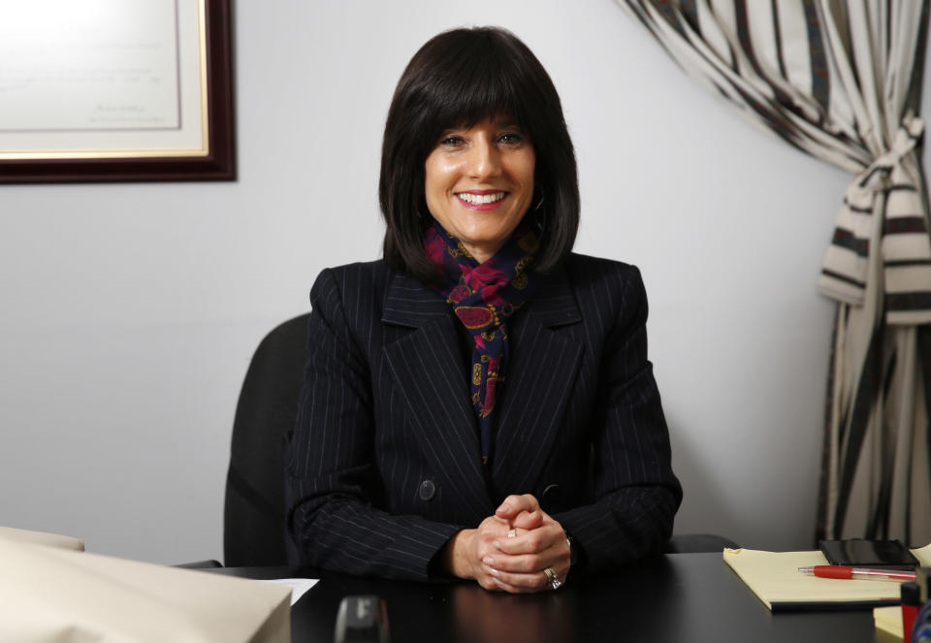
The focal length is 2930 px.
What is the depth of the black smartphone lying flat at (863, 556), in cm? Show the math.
Edges: (821, 551), (914, 554)
Real size parallel to the image plane ≈ 9.5 cm
Size in the image = √((914 - 821)² + (554 - 551)²) = 93 px
Depth = focal length × real size / size in the image = 2930 × 9.5 / 93 = 299.3 cm
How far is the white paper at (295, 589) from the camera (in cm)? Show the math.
Edges: (264, 581), (318, 581)
Real size parallel to the image plane ≈ 5.6 cm
Size in the image = 318 - 264 = 54 px
Depth = focal length × real size / size in the image = 2930 × 5.6 / 54 = 303.9 cm
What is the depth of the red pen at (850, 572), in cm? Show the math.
Edges: (800, 571), (915, 574)
Real size parallel to the image plane ≈ 11.7 cm
Size in the image = √((915 - 800)² + (574 - 571)²) = 115 px
Depth = focal length × real size / size in the image = 2930 × 11.7 / 115 = 298.1 cm
